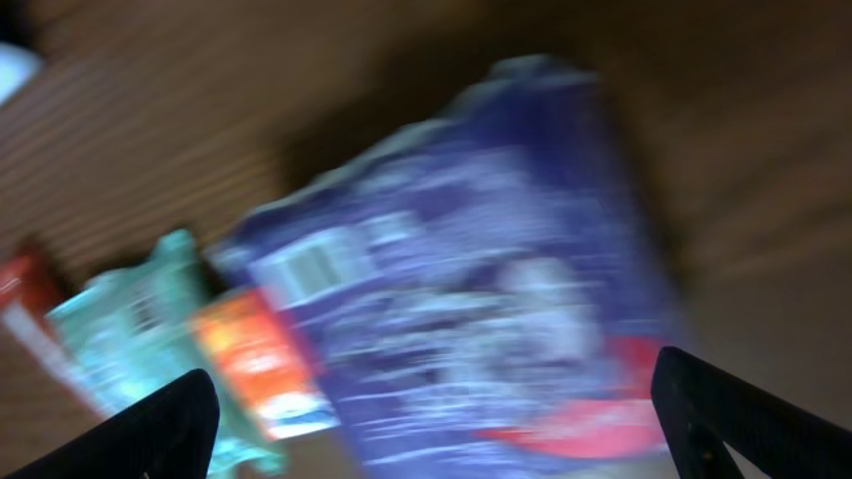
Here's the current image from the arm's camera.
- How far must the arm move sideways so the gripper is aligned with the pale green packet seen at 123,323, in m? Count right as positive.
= -0.142
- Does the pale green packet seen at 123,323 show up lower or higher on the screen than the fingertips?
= higher
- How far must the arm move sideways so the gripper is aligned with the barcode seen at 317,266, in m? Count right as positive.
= -0.034
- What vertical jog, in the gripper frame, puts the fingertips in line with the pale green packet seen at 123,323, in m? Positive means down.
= 0.051
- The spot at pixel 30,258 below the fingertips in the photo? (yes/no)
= no
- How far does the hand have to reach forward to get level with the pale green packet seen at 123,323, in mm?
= 95
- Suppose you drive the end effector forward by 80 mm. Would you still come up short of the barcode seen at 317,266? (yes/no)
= no
